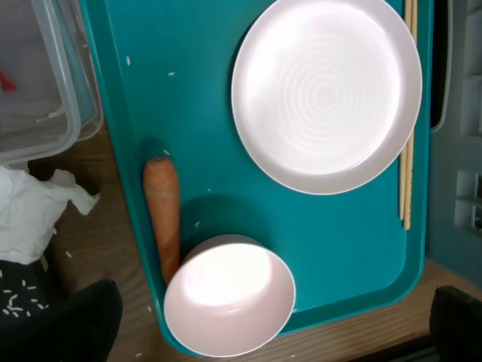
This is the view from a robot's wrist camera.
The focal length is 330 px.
Question for the scene: gripper goes 400 mm ahead in its facing direction — is the bowl seen at (230, 297) still beyond it? True or false?
False
Must the jaws be moved left so they line up with the bowl seen at (230, 297)? True or false?
True
